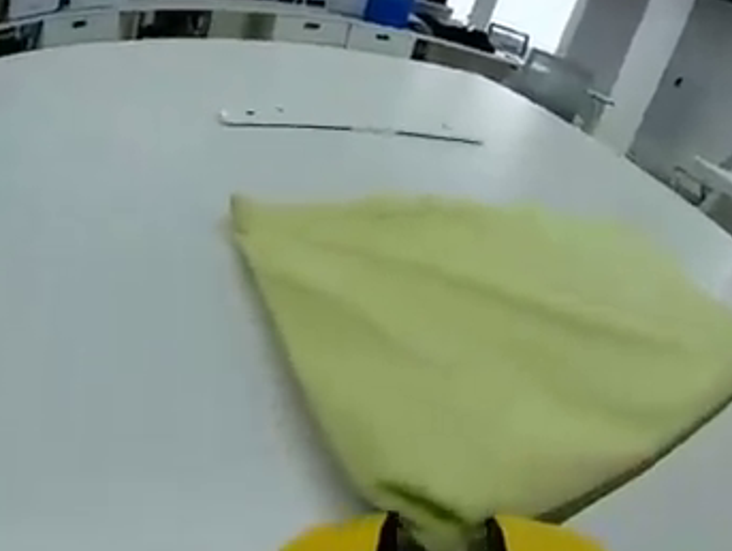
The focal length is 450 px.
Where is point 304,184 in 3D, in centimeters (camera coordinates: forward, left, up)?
(30.1, 4.3, 6.2)

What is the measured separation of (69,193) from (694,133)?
5.133 meters

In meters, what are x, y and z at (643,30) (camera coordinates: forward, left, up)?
(3.113, -2.382, 2.357)

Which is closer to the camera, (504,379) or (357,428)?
(357,428)

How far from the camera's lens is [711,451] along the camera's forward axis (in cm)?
16.3

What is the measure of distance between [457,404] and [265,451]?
0.071m

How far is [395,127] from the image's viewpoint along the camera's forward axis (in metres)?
0.465

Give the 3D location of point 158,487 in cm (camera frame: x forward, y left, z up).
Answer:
(11.5, 6.5, -6.0)

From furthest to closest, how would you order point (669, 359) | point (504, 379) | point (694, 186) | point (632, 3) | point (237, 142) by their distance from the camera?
1. point (632, 3)
2. point (694, 186)
3. point (237, 142)
4. point (669, 359)
5. point (504, 379)

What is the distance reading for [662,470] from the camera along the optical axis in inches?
5.93

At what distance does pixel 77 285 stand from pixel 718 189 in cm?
231.6

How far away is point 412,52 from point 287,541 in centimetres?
282.7

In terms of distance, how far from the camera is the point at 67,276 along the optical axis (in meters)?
0.180

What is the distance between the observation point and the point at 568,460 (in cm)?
14.2

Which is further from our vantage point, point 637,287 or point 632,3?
point 632,3

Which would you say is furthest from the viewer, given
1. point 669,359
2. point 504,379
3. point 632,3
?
point 632,3

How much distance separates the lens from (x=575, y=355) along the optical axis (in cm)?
19.7

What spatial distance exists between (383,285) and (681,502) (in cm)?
16.9

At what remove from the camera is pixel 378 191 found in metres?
0.316

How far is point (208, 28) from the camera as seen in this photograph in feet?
12.763

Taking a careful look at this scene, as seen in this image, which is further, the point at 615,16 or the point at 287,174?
the point at 615,16

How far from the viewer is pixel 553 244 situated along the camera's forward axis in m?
0.299

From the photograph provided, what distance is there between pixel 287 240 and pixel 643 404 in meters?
0.196
